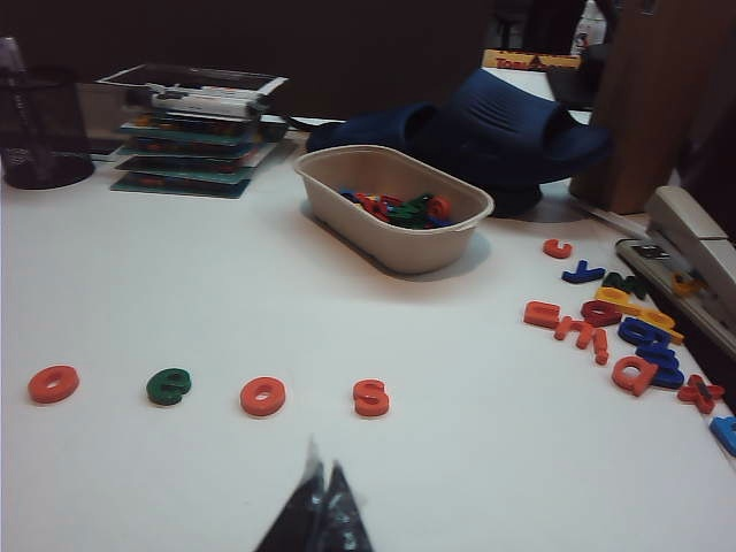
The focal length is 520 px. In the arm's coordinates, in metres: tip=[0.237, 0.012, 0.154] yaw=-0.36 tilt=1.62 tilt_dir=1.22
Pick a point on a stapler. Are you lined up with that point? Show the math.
Stapler: pixel (683, 252)
Spot straight below the gripper: below the image
Error right in the image ≈ 0.240 m
Error up in the image ≈ 0.297 m
Image right, in the arm's axes = (cos(yaw), sin(yaw)) = (cos(-0.36), sin(-0.36)) = (0.936, -0.352)
Image up, in the arm's axes = (-sin(yaw), cos(yaw)) = (0.352, 0.936)
Move = error right × image right + error up × image up = 0.240 × (0.936, -0.352) + 0.297 × (0.352, 0.936) = (0.329, 0.194) m
Target = tip + move = (0.237, 0.012) + (0.329, 0.194) = (0.566, 0.206) m
Distance to move = √(0.329² + 0.194²) = 0.382 m
Lined up (within 0.02 m)? 0.382 ≥ 0.02, so no
